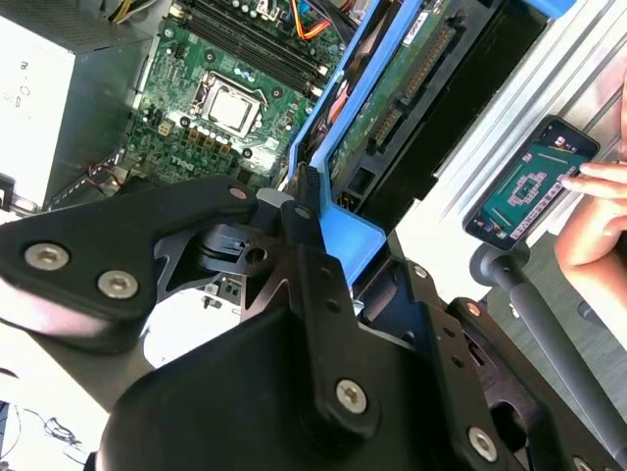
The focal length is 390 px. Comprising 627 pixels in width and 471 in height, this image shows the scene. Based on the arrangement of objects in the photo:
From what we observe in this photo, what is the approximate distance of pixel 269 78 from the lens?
39.9 cm

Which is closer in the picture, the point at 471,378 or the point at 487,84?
the point at 471,378

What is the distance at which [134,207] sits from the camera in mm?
84

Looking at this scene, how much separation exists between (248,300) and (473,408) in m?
0.060

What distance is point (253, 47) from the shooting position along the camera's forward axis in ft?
1.251

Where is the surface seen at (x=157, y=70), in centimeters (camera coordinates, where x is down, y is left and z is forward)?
(-16.8, 16.0, 39.7)

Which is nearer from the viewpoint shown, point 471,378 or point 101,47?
point 471,378

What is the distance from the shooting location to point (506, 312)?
1.698 metres

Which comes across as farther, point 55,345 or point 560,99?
point 560,99

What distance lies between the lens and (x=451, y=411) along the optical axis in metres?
0.070

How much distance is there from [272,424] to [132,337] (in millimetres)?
28

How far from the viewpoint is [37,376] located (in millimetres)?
62

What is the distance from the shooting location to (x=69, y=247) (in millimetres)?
67

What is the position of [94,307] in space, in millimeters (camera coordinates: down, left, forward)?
(12, 34, 61)

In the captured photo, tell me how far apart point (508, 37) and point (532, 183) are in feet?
1.378

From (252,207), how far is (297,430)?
6.2 cm

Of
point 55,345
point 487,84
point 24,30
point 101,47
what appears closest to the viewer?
point 55,345

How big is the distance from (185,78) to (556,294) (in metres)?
1.727

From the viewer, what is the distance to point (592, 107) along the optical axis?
43.2 cm

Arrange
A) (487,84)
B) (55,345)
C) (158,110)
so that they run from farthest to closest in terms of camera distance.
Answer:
(158,110), (487,84), (55,345)

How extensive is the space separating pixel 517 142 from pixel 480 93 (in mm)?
399

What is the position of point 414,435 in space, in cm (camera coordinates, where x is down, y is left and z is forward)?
(3.6, -1.9, 7.0)

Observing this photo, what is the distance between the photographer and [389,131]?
0.395 feet
